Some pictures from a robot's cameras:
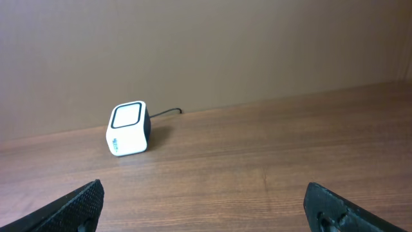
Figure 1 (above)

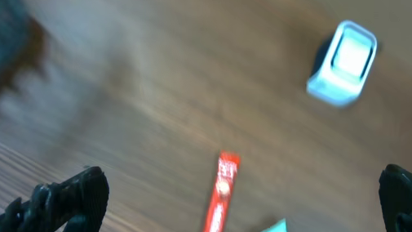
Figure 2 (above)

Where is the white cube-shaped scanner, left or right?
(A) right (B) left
A
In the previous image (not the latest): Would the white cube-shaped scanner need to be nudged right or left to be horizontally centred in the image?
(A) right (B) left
A
